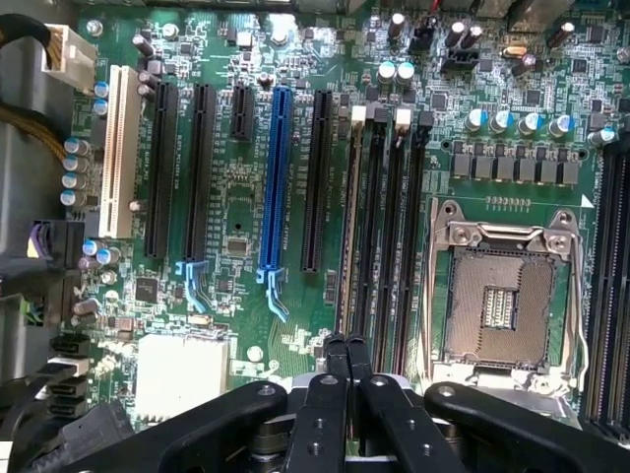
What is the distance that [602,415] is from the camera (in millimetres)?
187

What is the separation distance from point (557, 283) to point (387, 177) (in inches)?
3.91

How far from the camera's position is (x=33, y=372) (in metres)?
0.21

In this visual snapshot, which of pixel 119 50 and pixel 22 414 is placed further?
pixel 119 50

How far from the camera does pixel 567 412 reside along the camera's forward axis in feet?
0.62

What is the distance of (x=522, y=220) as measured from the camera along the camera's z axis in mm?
192

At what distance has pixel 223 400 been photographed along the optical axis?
9.7cm

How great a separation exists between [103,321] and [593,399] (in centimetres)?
25.3

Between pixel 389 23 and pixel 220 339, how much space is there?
0.18 m

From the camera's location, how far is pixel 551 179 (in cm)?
18.4

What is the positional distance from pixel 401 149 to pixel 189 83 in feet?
0.38

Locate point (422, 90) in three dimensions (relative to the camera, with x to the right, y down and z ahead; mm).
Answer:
(55, -76, 194)

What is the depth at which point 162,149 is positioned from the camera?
197 millimetres

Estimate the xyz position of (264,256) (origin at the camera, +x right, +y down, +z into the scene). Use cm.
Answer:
(-2.5, 0.8, 19.4)

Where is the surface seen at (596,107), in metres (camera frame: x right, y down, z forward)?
(0.139, -0.065, 0.188)

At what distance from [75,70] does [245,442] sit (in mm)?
193

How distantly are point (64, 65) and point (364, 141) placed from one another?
0.488ft

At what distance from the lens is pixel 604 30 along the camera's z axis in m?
0.19

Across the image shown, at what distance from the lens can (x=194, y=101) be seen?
193 mm
